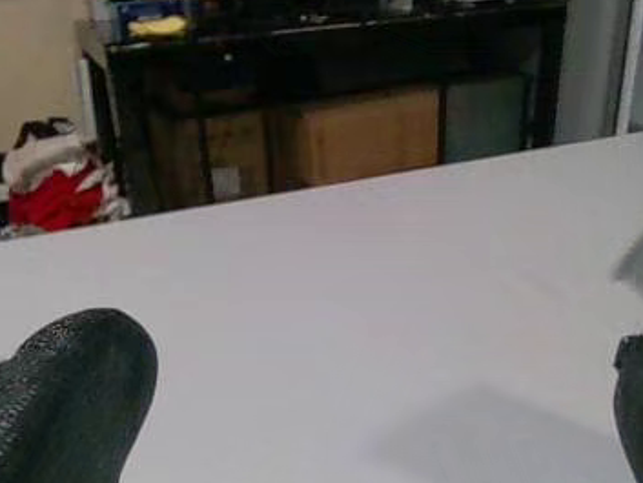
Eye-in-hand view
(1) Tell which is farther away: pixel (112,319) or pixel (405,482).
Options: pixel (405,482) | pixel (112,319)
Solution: pixel (405,482)
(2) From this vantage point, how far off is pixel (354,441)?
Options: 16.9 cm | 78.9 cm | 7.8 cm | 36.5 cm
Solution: 36.5 cm
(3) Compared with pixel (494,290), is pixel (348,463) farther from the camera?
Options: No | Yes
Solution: No
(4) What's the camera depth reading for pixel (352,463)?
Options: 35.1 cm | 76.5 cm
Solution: 35.1 cm
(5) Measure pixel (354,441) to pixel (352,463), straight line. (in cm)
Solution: 1.6 cm.
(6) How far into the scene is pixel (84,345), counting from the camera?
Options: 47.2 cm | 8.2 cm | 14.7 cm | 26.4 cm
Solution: 8.2 cm
